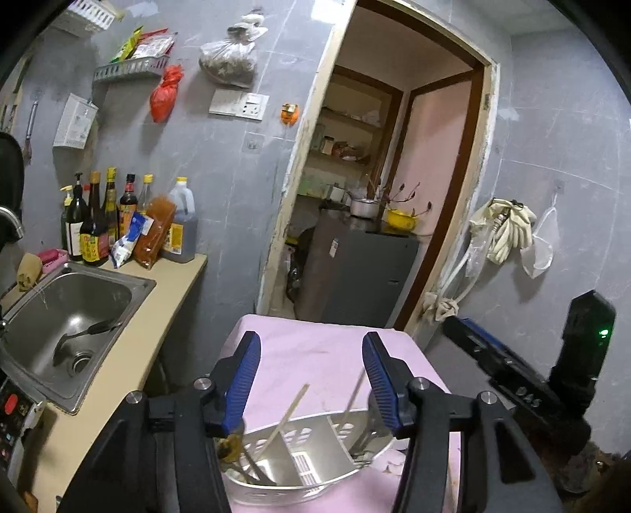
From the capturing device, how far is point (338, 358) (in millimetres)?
489

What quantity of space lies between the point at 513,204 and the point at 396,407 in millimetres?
966

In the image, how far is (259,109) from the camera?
0.594 m

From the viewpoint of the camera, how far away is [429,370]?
0.528 meters

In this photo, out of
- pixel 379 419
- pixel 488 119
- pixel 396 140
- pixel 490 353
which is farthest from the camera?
pixel 396 140

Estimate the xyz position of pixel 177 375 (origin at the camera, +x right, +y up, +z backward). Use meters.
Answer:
(-0.640, -0.483, -0.958)

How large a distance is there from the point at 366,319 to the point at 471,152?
112.6cm

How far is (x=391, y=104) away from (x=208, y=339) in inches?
86.53

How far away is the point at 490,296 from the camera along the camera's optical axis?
79.3cm

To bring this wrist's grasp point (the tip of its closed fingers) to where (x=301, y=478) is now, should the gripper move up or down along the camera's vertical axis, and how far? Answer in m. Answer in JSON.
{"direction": "down", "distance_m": 0.147}

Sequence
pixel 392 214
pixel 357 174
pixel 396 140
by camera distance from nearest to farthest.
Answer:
pixel 392 214 → pixel 396 140 → pixel 357 174

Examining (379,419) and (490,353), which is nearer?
(490,353)

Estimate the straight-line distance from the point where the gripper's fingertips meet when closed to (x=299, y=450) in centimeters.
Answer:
24.1

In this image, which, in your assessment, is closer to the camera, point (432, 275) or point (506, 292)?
point (506, 292)

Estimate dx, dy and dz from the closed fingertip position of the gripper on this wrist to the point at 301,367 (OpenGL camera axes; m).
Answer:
(-0.018, -0.142, -0.305)

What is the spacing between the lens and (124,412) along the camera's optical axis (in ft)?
0.183

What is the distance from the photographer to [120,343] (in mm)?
333

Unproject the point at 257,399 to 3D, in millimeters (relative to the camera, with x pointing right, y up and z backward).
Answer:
(-87, -201, -349)

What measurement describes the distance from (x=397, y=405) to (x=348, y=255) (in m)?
1.215

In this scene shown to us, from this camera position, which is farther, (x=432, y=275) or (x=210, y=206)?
(x=432, y=275)

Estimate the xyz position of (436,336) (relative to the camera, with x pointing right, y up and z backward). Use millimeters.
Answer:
(621, -308, -1070)

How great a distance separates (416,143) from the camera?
1.490m

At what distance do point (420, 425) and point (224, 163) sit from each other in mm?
774

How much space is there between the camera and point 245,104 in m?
0.580

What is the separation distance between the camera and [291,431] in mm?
223

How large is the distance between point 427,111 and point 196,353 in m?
2.087

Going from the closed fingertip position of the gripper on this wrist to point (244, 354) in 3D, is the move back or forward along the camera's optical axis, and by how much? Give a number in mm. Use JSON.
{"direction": "back", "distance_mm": 30}
